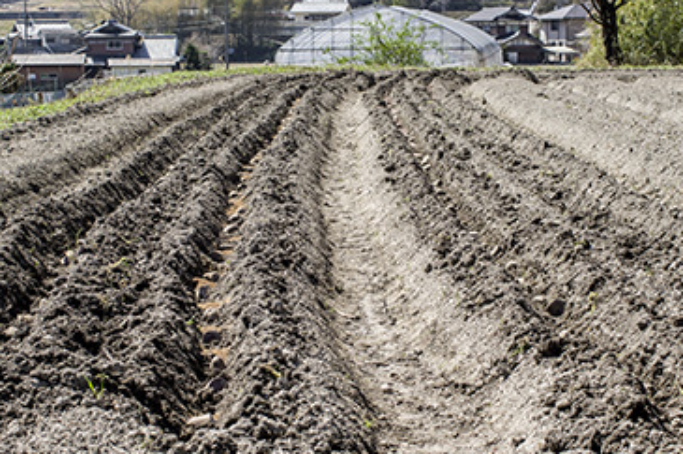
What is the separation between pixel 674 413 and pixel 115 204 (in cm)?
728

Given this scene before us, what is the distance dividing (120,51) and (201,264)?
191 feet

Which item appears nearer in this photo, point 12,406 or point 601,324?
point 12,406

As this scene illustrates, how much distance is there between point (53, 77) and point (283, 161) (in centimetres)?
4209

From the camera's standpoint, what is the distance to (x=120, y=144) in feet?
52.4

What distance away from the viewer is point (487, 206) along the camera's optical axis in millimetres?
10647

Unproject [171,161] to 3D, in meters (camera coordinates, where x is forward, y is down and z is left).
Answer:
(14.83, -0.96, 2.48)

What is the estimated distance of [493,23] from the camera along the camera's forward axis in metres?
76.6

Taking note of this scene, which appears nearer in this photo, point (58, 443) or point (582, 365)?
point (58, 443)

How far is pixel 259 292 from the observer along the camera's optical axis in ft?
25.0

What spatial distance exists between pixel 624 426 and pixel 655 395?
85 centimetres

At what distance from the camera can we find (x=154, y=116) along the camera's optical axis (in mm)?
19081

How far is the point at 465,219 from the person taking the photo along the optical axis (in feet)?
35.1

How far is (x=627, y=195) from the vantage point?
10.6 m

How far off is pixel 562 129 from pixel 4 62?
47.1ft

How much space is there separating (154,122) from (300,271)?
1054 centimetres

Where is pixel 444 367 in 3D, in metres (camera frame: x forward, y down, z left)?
(7.20, 0.99, -0.72)

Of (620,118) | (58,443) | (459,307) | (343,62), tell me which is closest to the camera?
(58,443)

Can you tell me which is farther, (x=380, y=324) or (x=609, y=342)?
(x=380, y=324)

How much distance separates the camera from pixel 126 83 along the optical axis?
1176 inches

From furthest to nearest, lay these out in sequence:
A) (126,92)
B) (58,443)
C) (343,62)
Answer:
(343,62)
(126,92)
(58,443)

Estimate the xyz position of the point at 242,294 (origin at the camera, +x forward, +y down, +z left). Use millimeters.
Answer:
(7760, 512, 755)

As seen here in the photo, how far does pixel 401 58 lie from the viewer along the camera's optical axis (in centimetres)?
3762
